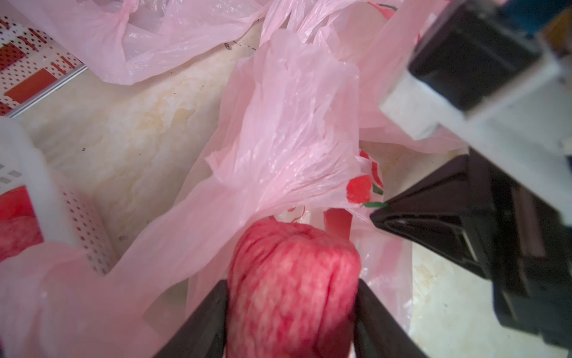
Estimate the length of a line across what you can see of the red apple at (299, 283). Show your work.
True size ≈ 5.2 cm
Opposite edges: (227, 283), (358, 283)
Size in pixels = 358 - 227 = 131 px
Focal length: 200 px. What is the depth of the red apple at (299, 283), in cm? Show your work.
Distance from the camera = focal length · true size / size in pixels = 200 · 5.2 / 131 = 7.9 cm
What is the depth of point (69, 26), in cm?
20.8
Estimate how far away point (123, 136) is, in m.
0.293
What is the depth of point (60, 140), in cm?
29.4
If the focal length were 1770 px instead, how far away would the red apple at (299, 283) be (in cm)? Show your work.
Distance from the camera = focal length · true size / size in pixels = 1770 · 5.2 / 131 = 70.3 cm
